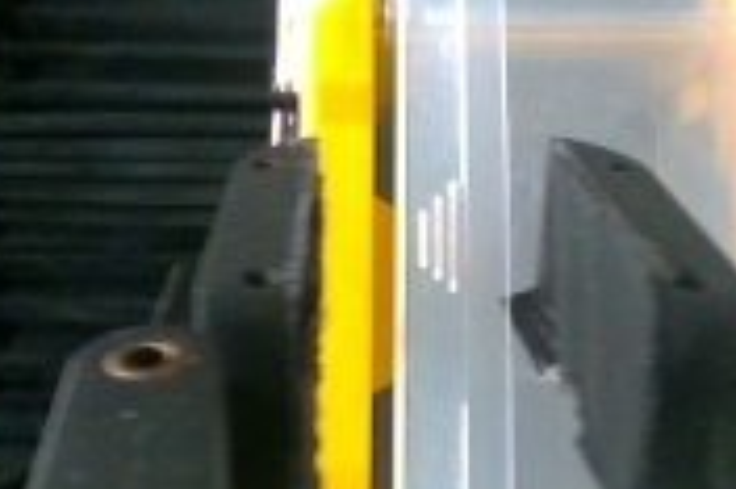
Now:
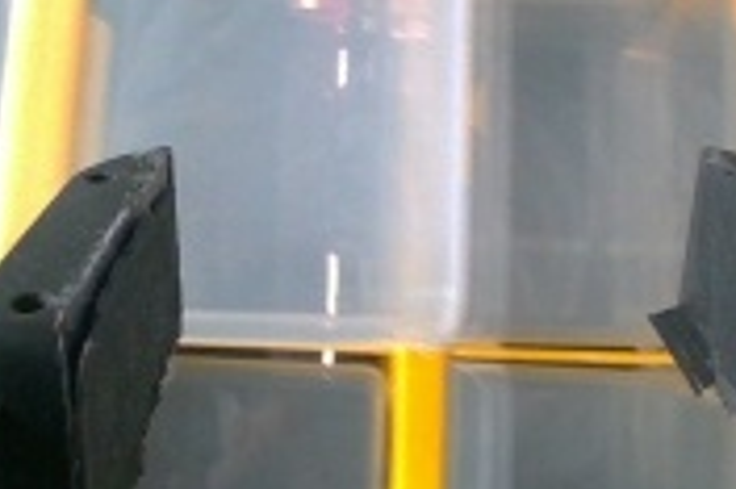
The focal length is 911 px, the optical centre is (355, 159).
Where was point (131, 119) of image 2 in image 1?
[442, 320]
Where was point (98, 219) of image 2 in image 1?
on the gripper
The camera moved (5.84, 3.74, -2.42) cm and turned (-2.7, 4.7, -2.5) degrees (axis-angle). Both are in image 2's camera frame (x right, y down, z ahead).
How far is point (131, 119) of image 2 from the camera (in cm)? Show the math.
Match in image 1: (442, 320)
Lens distortion: small
Without the rotation = (442, 320) rotated by (2.7, -4.7, 2.5) degrees = (361, 277)
Shift in x = 361 - 131 = 230 px
Pixels from centre = 361 - 355 = 6 px
Depth = (focal length × move right - pixels from centre × move ahead) / shift = (911 × 5.84 - 6 × (-2.42)) / 230 = (5320.24 - (-14.52)) / 230 = 5334.76 / 230 = 23.2 cm
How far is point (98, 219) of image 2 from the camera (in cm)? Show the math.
Match in image 1: it moves with the camera, so can't triangulate
Estimated depth ≈ 9.0 cm
